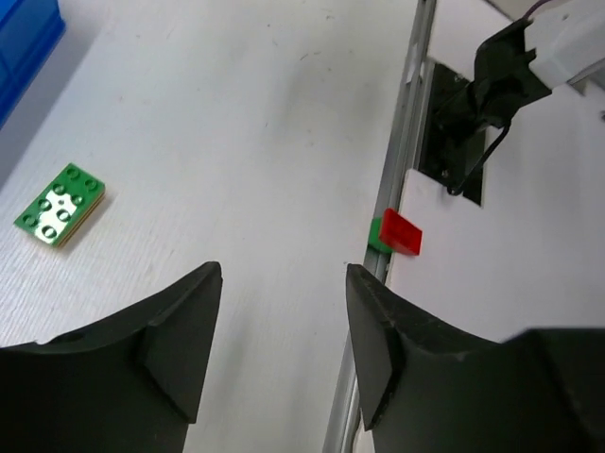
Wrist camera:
[INFO] the green studded brick at (55, 214) observed depth (centimeters): 28.7
[INFO] true length of the green studded brick at (55, 214) (centimeters): 6.2
